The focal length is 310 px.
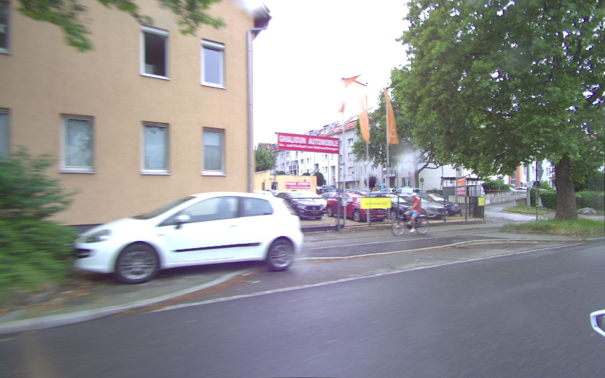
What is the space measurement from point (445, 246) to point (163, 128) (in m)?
9.67

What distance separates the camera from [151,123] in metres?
10.1

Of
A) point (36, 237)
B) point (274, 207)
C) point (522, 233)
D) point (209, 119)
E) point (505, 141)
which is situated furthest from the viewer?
point (505, 141)

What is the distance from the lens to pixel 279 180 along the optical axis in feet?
106

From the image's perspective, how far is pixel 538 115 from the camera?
10.8 m

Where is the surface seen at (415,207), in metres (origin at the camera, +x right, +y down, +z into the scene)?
(4.70, 0.67, 13.22)

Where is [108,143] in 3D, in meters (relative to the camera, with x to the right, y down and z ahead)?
(-5.94, -1.39, 9.37)

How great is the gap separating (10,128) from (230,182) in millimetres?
6094

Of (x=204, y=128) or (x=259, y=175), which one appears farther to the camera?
(x=259, y=175)

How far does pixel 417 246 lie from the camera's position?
919cm

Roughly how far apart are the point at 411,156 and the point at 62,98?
123 feet

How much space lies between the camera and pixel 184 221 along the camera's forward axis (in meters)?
5.26

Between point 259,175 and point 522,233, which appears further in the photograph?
point 259,175

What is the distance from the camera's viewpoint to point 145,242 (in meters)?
5.14

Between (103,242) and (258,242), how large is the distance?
2.48 metres

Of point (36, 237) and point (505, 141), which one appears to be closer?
point (36, 237)

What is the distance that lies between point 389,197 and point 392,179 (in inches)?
1482

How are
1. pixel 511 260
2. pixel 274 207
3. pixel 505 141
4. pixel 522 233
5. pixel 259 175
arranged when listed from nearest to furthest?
pixel 274 207 < pixel 511 260 < pixel 522 233 < pixel 505 141 < pixel 259 175

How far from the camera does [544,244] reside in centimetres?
925

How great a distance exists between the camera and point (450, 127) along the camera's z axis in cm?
1662

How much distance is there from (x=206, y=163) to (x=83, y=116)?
3.76 meters

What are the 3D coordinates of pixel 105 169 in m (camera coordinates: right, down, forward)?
(-6.00, -0.64, 9.31)

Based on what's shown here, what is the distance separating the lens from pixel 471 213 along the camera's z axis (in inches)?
857
